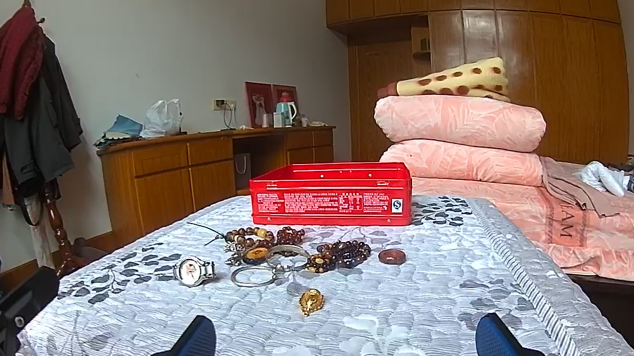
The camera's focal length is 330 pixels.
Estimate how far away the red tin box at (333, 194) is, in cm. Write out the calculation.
Actual size: about 24.1 cm
Edges: (250, 194), (411, 194)
Size in pixels = 411 - 250 = 161 px
Distance from the camera = focal length * actual size / size in pixels = 330 * 24.1 / 161 = 49.4 cm
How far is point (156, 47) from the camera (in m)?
1.791
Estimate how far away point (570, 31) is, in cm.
242.2
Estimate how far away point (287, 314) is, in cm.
25.1
